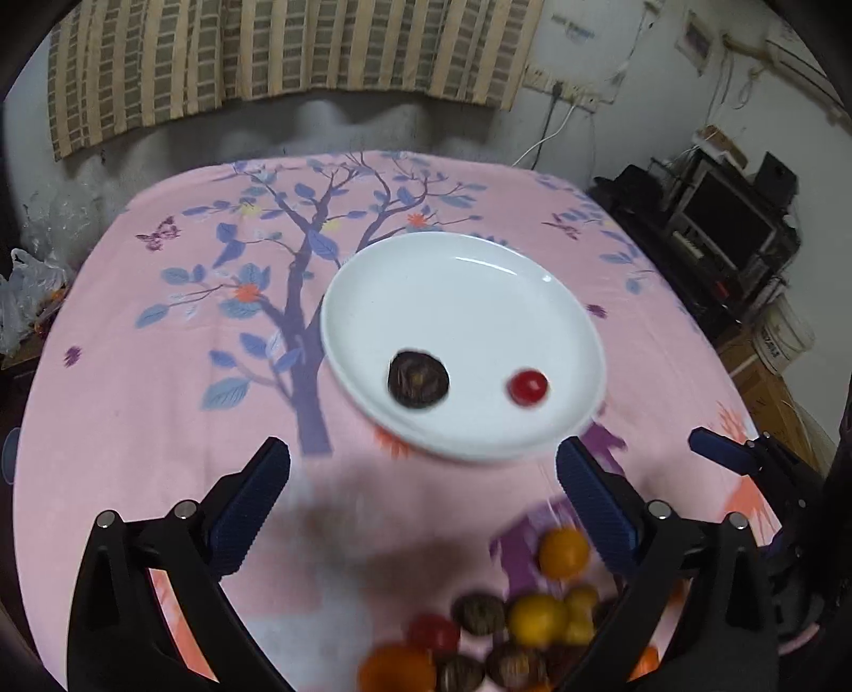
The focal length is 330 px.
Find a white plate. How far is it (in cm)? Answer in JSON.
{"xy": [468, 301], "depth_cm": 32.8}
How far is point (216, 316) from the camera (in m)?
0.262
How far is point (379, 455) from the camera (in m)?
0.218
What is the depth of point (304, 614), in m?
0.144
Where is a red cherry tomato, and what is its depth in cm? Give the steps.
Location: (527, 385)
Edges: (510, 396), (546, 378)
Apparent size = √((546 - 510)² + (396 - 378)²) = 40 px
Actual size ≈ 3.2 cm
Depth = focal length × actual size / apparent size = 330 × 3.2 / 40 = 26.4 cm
